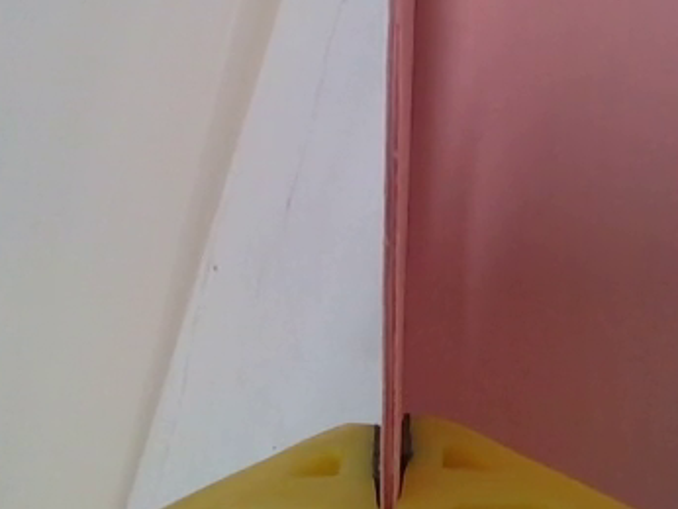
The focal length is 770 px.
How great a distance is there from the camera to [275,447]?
310 mm

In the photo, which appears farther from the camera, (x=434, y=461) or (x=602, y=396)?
(x=602, y=396)

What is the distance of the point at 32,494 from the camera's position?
1.393 feet

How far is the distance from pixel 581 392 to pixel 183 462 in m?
0.270

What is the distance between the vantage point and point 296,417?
0.983ft

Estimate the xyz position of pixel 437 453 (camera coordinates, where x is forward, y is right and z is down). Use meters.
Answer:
(0.085, 0.011, 0.021)

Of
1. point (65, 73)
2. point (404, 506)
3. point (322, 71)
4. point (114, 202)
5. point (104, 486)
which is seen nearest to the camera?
point (404, 506)

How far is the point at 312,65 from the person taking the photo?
0.320 metres

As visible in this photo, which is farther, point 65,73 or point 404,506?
point 65,73

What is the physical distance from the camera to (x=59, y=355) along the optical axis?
39.7 cm

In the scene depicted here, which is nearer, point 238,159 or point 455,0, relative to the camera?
point 455,0

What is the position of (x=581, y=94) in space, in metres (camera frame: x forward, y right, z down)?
(0.159, 0.051, -0.034)

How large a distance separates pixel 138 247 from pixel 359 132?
0.156 m

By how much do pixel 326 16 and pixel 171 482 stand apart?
24.0cm

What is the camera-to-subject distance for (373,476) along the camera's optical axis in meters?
0.080

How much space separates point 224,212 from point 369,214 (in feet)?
0.421

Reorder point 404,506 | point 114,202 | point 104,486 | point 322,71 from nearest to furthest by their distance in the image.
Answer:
point 404,506
point 322,71
point 114,202
point 104,486

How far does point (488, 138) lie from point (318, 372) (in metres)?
0.147

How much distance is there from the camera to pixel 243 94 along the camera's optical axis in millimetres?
372

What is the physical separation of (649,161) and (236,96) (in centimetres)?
25.4

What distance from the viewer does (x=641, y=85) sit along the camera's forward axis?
15.4 centimetres

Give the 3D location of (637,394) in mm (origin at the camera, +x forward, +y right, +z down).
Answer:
(155, 60, 28)

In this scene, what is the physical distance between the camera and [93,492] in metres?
0.439
